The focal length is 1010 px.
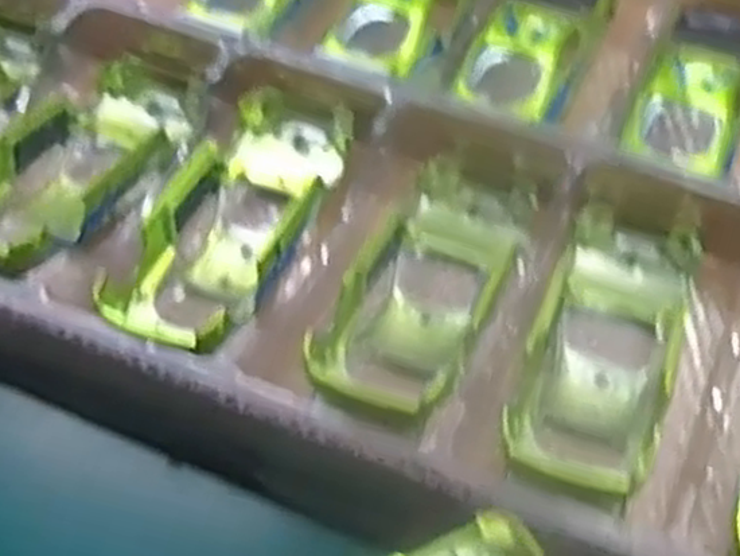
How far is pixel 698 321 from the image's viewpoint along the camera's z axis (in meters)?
0.40

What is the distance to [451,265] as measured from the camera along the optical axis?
427 millimetres

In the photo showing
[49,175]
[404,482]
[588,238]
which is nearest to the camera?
[404,482]

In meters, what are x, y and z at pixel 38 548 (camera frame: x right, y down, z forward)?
(-0.118, 0.097, 0.393)

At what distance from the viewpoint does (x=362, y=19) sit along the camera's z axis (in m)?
0.47

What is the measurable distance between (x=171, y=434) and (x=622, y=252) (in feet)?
0.63

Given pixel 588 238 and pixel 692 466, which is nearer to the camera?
pixel 692 466

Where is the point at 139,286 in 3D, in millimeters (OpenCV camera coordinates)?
(-89, 2, 411)

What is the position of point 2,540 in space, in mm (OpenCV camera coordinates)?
(-131, 94, 394)

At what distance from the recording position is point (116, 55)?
488 mm

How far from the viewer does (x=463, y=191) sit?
43.8 cm

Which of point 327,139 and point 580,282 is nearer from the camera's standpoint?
point 580,282

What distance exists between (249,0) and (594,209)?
0.657 feet

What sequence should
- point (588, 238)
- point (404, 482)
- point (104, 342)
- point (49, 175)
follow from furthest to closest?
point (49, 175) → point (588, 238) → point (104, 342) → point (404, 482)

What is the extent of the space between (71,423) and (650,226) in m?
0.24

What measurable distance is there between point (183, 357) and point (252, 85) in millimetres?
146

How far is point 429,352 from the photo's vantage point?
40.8cm

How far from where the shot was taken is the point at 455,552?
0.28 m

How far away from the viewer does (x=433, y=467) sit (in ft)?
1.10

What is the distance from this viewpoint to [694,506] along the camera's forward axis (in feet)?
1.15

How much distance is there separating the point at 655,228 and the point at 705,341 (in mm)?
51

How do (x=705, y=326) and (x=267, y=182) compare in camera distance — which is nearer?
(x=705, y=326)

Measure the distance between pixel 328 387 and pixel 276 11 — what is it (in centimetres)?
21.2
